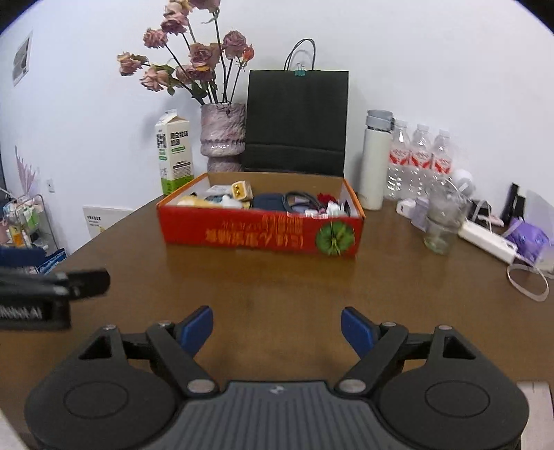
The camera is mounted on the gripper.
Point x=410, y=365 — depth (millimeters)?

~196mm

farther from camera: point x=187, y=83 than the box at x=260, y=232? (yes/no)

yes

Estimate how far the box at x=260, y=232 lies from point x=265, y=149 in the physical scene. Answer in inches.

~12.7in

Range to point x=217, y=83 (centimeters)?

~56.9cm

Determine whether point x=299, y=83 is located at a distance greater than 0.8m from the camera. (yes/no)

no

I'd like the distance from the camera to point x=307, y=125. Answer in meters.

~0.556m

